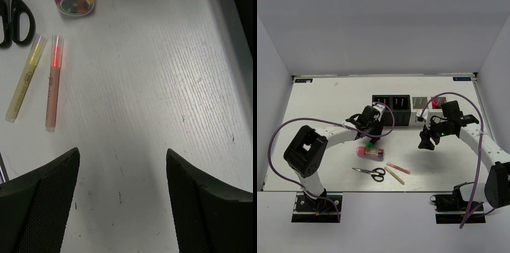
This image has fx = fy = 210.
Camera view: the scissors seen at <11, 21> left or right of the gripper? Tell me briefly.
Left.
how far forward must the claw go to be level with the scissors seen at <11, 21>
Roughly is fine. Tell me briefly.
19 centimeters or so.
